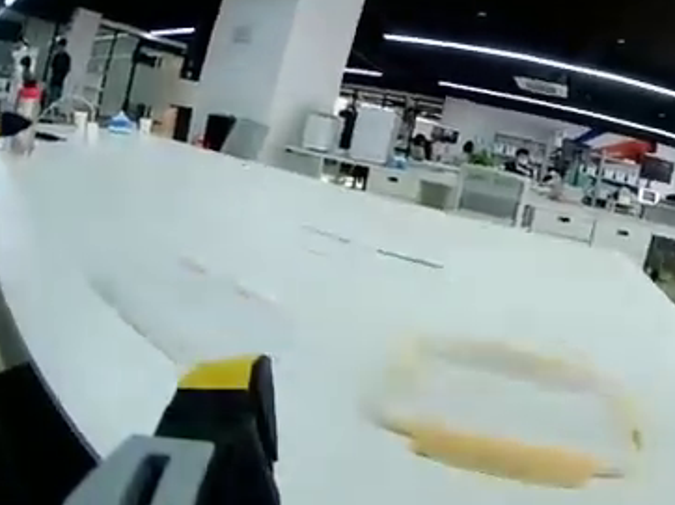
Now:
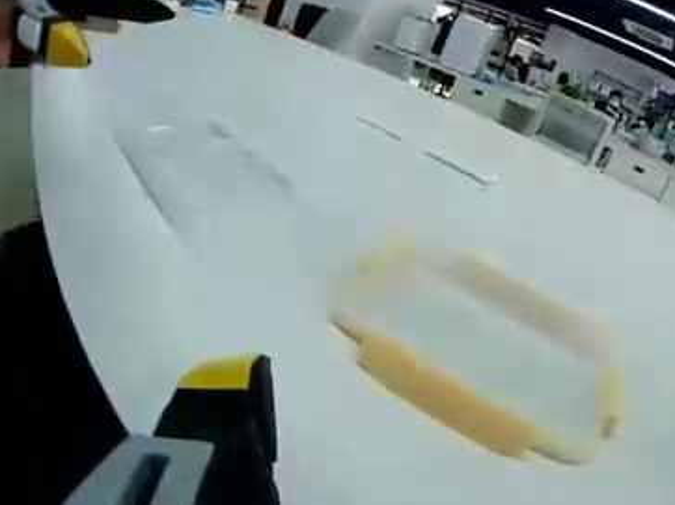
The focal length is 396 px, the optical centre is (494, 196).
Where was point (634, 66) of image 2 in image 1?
[533, 120]
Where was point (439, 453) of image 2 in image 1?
[520, 503]
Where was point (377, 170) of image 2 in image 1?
[344, 277]
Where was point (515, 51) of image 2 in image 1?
[417, 130]
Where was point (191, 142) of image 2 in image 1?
[162, 277]
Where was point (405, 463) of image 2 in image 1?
out of view
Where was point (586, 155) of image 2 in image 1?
[511, 218]
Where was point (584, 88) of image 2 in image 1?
[490, 153]
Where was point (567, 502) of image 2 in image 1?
[636, 504]
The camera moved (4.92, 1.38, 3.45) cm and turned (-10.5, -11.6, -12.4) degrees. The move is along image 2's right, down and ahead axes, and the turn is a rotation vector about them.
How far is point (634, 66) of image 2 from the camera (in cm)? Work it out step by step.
Same point in image 1: (533, 120)
Lens distortion: too large to triangulate
Depth ~ 497.3 cm
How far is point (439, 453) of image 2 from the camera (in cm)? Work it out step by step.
Same point in image 1: (520, 503)
Lens distortion: too large to triangulate
Depth ~ 17.9 cm
